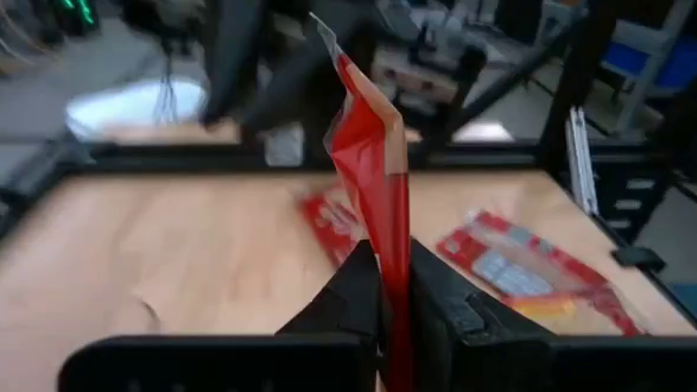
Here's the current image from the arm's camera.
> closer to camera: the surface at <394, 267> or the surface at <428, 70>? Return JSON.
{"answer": "surface at <394, 267>"}
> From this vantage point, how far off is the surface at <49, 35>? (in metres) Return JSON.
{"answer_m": 3.679}
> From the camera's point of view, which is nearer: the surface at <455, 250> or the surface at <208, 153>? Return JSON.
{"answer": "surface at <455, 250>"}
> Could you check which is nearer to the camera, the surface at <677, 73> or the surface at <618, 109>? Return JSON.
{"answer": "surface at <677, 73>"}
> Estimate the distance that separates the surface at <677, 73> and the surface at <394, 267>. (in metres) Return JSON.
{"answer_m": 3.093}
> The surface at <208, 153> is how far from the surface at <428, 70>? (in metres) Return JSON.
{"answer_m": 0.460}
